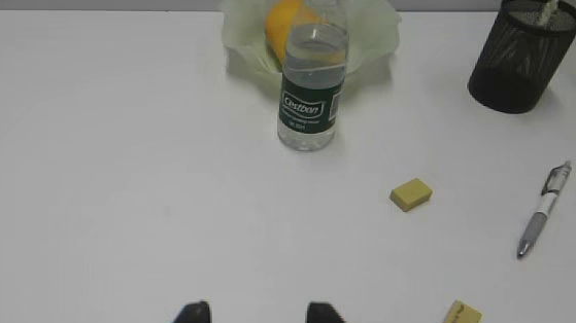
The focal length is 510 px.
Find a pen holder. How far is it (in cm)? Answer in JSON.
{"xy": [518, 54], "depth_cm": 51.7}
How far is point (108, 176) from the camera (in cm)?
47.6
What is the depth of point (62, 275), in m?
0.404
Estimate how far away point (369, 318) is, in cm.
38.8
